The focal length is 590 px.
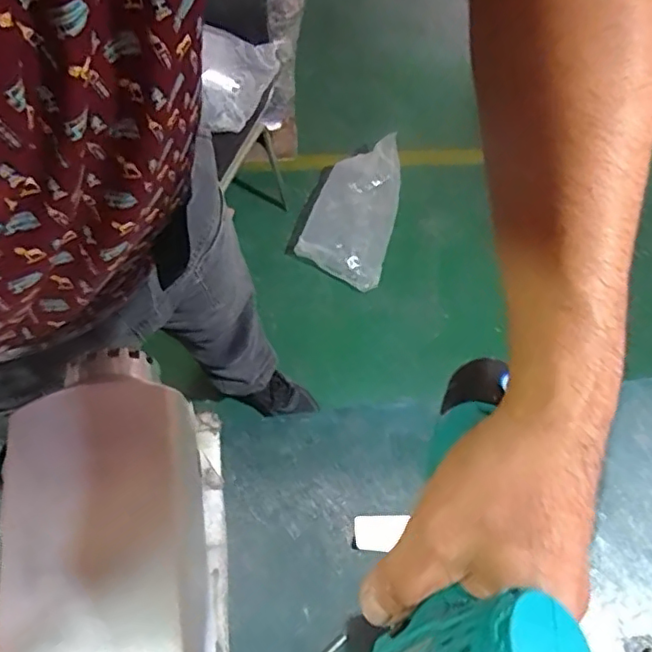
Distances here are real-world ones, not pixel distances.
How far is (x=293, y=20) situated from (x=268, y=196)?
1.495 feet

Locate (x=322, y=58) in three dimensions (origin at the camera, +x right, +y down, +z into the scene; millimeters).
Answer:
(-11, -822, 1804)

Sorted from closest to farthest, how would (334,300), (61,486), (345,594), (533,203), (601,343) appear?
(601,343), (533,203), (61,486), (345,594), (334,300)

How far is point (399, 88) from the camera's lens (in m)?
1.886

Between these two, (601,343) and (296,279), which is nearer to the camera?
(601,343)

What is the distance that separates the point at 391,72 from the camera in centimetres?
188.2

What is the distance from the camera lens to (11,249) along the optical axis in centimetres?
32.1

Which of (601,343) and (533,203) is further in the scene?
(533,203)

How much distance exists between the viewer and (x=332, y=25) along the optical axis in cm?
182.1

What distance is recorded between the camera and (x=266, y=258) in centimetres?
163.9

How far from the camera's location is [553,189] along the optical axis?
0.823 ft

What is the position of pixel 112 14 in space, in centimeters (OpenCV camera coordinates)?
(-9.4, -13.7, 25.8)

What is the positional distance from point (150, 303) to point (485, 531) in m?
0.524

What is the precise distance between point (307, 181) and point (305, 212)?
0.135 meters

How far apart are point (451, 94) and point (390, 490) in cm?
161.9

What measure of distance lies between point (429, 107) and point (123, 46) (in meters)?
1.795

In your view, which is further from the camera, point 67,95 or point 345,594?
point 345,594

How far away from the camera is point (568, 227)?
241mm

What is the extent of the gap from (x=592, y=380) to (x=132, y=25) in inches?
9.68

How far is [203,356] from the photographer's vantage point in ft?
3.599

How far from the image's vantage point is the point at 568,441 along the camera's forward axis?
0.231 m

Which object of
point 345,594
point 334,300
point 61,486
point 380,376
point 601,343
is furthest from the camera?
point 334,300

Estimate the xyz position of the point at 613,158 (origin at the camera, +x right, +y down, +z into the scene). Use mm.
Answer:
(119, -69, 243)
